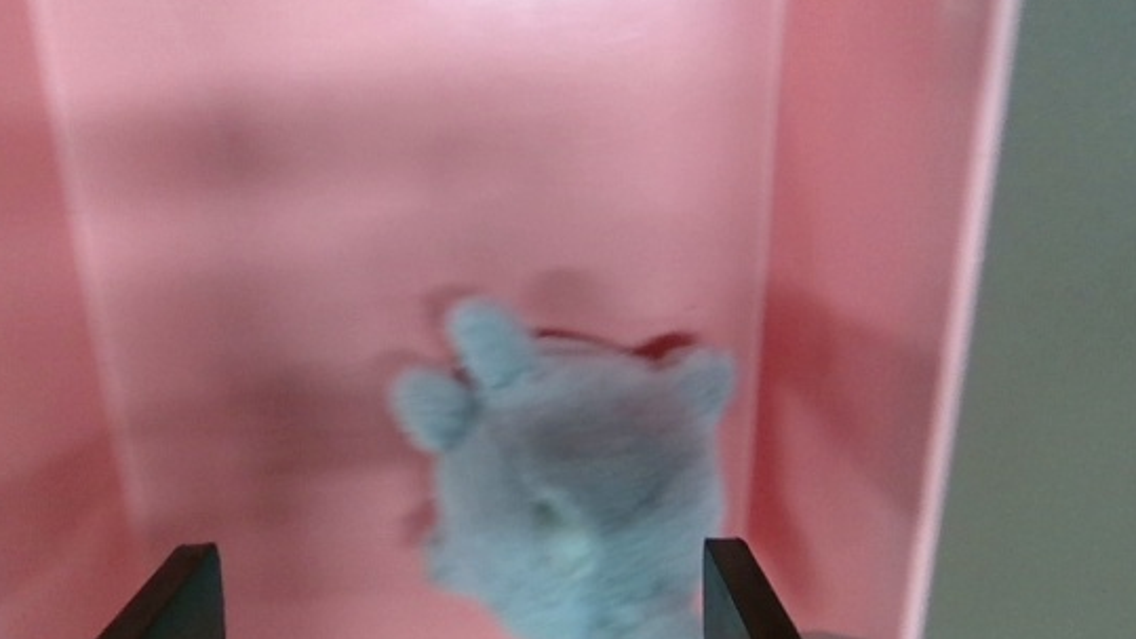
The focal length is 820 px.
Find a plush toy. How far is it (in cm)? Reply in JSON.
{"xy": [580, 488], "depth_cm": 21.0}
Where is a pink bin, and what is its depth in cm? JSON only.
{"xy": [247, 55], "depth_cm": 23.8}
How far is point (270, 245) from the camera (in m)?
0.257
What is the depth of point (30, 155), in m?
0.236
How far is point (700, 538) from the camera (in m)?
0.218
